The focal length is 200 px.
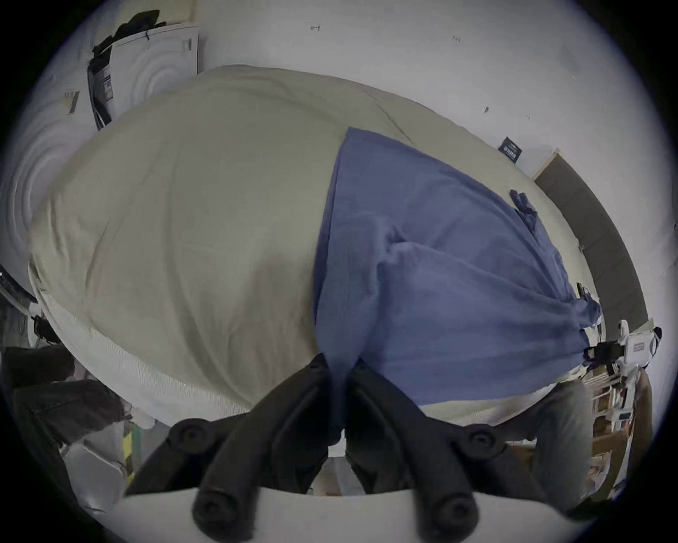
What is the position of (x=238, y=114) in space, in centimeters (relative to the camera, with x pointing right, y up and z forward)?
(-17.0, 26.5, 23.8)

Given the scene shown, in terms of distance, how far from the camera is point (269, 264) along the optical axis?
147 mm

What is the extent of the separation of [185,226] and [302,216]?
4.27 inches

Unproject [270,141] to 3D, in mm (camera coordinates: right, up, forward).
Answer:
(-89, 169, 214)

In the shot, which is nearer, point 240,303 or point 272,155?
point 240,303

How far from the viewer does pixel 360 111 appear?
336 mm

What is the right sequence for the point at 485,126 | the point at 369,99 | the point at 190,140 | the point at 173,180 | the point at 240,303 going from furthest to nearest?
the point at 485,126 → the point at 369,99 → the point at 190,140 → the point at 173,180 → the point at 240,303

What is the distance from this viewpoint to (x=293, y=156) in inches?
8.14

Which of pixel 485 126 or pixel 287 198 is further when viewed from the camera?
pixel 485 126

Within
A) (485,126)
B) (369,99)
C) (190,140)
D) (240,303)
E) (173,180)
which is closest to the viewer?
(240,303)

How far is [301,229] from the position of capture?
0.549 feet

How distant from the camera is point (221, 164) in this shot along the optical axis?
0.179 m

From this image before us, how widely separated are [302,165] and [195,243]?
0.139 meters

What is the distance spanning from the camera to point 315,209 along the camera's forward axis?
0.591ft

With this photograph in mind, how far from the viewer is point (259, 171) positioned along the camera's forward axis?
185 millimetres

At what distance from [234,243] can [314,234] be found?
68 millimetres

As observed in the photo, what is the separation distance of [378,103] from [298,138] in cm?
38.4

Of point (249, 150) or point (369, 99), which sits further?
point (369, 99)

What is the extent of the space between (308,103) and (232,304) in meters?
0.393

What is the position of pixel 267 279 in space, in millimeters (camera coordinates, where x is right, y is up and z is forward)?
(-53, -5, 142)

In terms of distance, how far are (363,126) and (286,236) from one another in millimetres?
277

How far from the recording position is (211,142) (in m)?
0.194

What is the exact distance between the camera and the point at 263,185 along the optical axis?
0.177 metres
